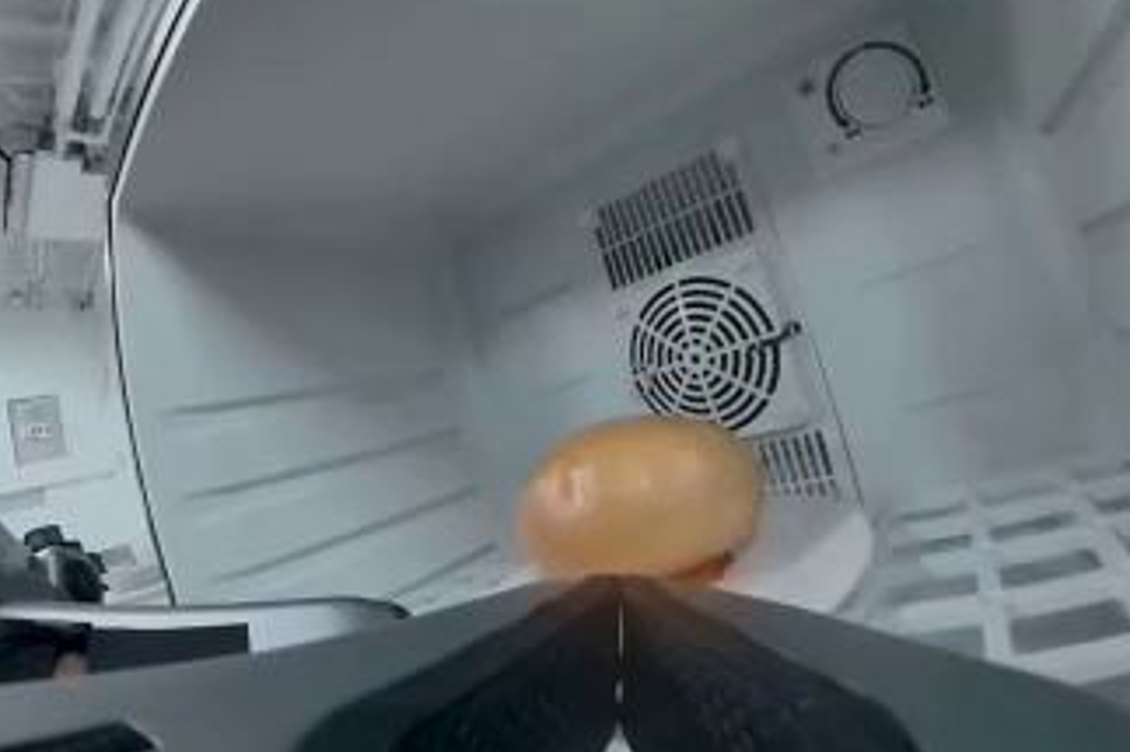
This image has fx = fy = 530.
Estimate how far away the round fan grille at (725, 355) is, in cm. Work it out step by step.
Physical size ≈ 7.9 cm
Endpoints: (633, 328), (777, 371)
Apparent size = sqrt((777 - 633)^2 + (371 - 328)^2) = 150 px
Depth = focal length * physical size / apparent size = 530 * 7.9 / 150 = 27.9 cm
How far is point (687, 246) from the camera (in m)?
0.27
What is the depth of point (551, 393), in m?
0.32
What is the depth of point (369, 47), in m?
0.17
